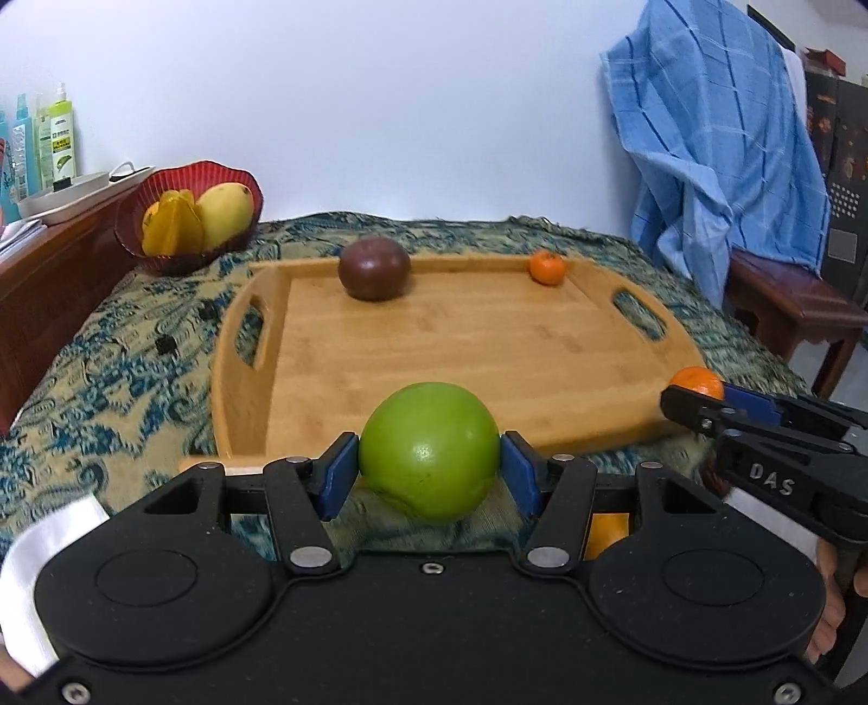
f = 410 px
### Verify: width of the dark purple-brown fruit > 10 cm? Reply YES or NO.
NO.

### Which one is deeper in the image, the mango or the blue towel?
blue towel

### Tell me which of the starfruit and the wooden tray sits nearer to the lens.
wooden tray

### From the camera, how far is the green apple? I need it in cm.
12.7

